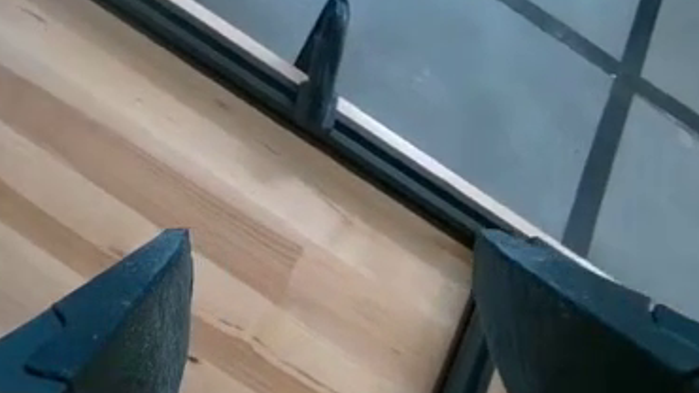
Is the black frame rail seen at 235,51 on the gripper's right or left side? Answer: left
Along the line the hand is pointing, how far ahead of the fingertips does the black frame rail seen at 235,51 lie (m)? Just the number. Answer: 0.279
